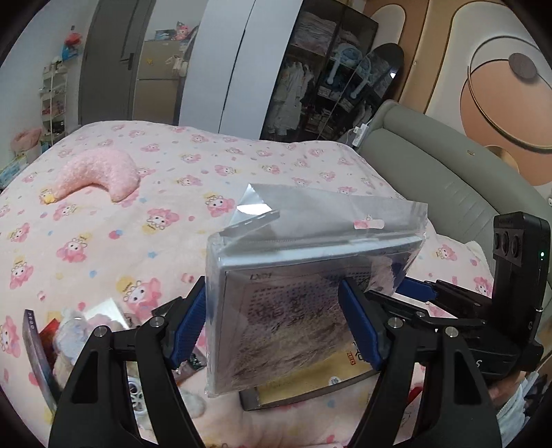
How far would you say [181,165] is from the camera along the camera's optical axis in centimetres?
70.6

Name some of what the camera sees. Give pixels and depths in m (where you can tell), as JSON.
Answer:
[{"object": "clear glossy plastic bag", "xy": [293, 262]}, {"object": "fleecy pink cartoon-print bedspread", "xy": [173, 214], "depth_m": 0.498}]

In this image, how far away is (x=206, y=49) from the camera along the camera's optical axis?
1223mm

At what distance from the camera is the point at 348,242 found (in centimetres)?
11.2

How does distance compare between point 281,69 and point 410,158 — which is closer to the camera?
point 410,158

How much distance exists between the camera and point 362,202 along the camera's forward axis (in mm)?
127

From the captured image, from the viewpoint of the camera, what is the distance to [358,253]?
108 millimetres

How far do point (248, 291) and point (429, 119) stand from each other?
1.385 meters

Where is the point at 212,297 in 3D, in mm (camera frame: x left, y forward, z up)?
(28, 89, -33)

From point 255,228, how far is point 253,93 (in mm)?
1867

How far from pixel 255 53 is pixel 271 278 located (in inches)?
74.97

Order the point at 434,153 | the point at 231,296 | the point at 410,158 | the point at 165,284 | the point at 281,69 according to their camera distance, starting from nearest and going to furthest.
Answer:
the point at 231,296 → the point at 165,284 → the point at 434,153 → the point at 410,158 → the point at 281,69

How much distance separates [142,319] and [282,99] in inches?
75.37

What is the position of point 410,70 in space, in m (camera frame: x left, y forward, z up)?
(-1.007, 1.001, 1.140)

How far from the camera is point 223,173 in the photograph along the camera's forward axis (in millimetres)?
744

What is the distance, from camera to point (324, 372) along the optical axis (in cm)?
28.3

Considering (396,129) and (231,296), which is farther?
(396,129)

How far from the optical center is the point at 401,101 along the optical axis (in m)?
1.159
